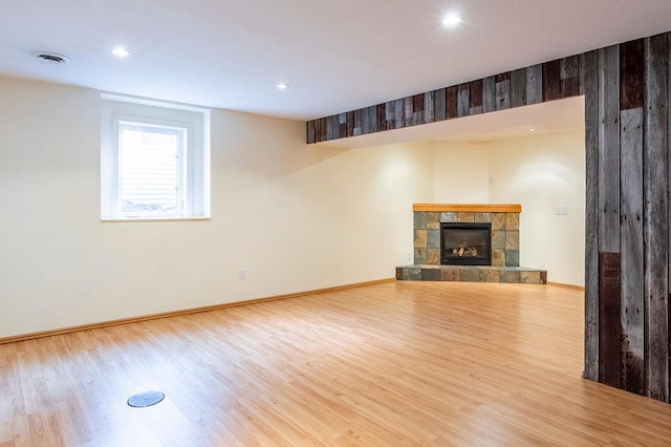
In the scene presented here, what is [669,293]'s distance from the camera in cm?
258

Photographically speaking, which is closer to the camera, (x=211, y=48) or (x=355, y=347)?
(x=211, y=48)

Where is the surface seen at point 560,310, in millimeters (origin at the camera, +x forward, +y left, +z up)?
(4918, -2732, -1051)

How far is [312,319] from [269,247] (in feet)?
4.48

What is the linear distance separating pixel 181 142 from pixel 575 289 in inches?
236

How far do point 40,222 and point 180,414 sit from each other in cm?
268

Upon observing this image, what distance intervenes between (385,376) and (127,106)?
3.93 m

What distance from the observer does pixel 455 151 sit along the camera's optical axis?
24.5ft

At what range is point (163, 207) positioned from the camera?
4848 millimetres

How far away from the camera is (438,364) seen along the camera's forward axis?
3.23 metres

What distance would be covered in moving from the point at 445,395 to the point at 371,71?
2617 mm

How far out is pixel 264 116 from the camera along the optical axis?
5406 millimetres

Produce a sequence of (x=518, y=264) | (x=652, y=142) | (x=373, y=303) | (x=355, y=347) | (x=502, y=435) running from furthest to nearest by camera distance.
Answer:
(x=518, y=264), (x=373, y=303), (x=355, y=347), (x=652, y=142), (x=502, y=435)

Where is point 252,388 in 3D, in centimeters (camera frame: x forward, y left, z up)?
(280, 58, -114)

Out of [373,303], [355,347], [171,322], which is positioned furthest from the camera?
[373,303]

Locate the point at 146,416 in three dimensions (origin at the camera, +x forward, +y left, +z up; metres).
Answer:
(2.42, 1.13, -1.15)

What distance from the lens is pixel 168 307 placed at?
469 cm

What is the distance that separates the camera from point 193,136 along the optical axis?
5.03 m

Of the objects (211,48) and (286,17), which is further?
(211,48)

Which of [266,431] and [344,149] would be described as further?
[344,149]

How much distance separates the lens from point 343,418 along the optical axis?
240 cm

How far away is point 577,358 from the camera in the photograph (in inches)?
132

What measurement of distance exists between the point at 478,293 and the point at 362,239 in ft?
6.37
